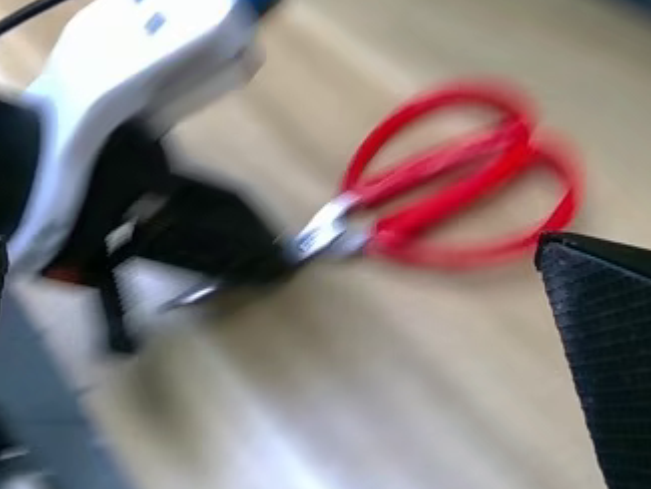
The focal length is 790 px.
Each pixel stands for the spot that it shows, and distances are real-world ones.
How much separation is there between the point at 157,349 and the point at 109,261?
0.192 feet

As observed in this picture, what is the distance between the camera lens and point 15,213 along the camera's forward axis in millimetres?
224

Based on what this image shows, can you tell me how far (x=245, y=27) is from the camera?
21.7 centimetres

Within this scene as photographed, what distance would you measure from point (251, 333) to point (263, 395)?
2.5cm

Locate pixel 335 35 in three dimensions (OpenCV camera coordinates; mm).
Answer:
(5, -104, 393)

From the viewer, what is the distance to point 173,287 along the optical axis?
1.050ft

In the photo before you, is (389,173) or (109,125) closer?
(109,125)

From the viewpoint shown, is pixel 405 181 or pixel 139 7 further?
pixel 405 181

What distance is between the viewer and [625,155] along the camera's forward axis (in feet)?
1.092

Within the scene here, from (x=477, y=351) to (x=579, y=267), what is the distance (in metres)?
0.197

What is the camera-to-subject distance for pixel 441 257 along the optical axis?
0.310 m

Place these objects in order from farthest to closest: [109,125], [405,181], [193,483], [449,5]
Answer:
[449,5], [405,181], [193,483], [109,125]

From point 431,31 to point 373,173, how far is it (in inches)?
3.47

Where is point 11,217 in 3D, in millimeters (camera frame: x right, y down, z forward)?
(-93, -8, 224)

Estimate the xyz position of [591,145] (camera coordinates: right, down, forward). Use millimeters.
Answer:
(106, -41, 338)

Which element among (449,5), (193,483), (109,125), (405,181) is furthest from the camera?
(449,5)

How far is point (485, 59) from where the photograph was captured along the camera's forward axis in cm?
37.1

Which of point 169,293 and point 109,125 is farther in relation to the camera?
point 169,293

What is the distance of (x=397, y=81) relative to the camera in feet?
1.219

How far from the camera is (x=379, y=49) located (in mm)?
385

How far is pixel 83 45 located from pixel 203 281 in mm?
125

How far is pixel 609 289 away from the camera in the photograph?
95mm

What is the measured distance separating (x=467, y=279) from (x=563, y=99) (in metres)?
0.098
